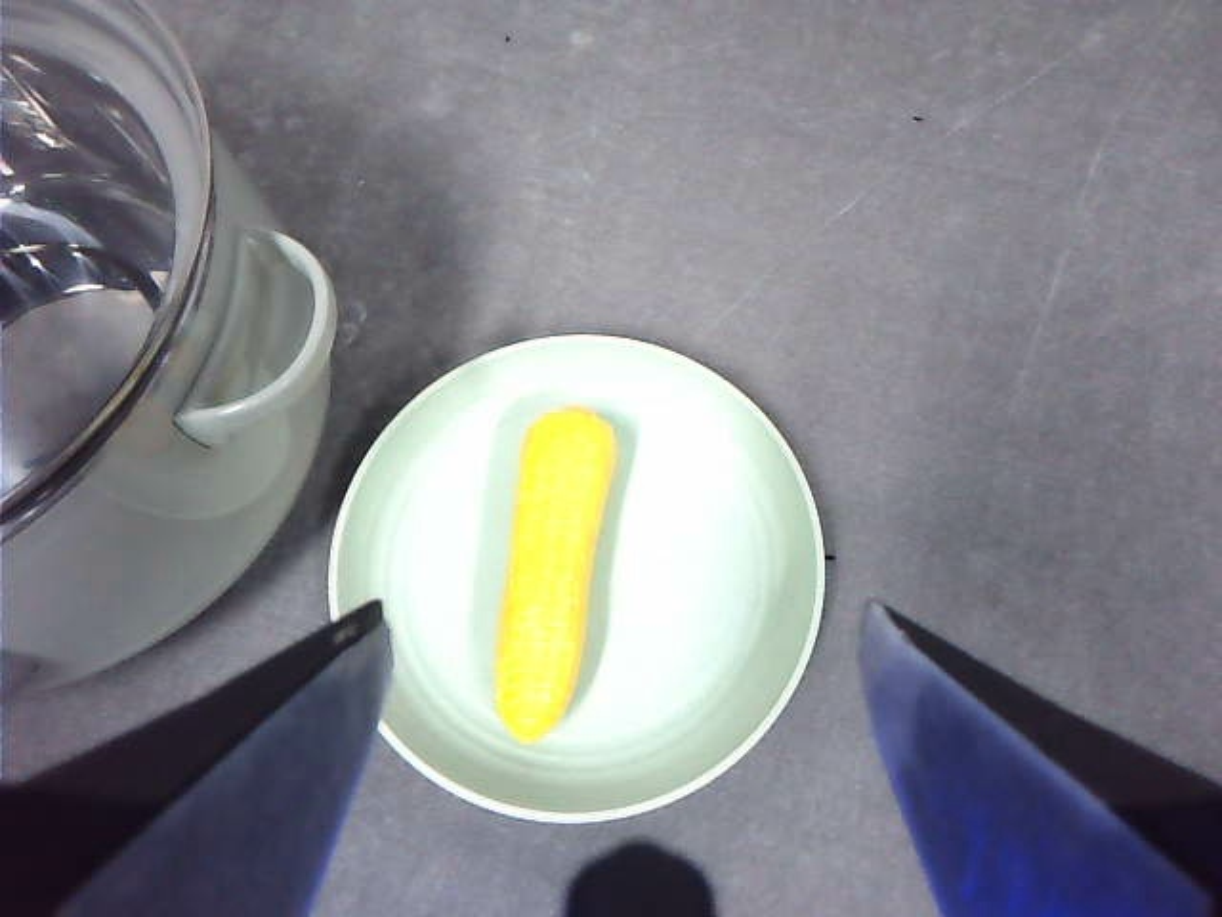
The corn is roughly 1.4 inches across.
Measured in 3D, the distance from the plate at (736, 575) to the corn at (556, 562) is 3.3 inches.
